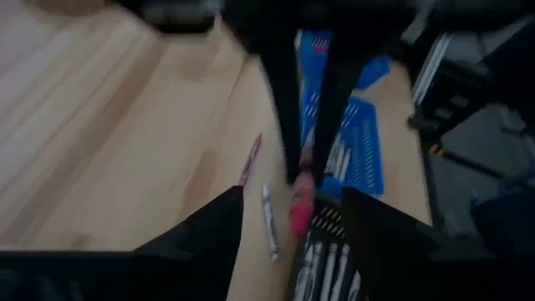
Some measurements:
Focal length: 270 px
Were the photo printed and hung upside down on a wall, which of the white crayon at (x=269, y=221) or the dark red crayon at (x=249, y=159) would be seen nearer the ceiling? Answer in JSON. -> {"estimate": "the white crayon"}
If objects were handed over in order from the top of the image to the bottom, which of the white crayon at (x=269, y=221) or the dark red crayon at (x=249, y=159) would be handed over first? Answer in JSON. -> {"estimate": "the dark red crayon"}
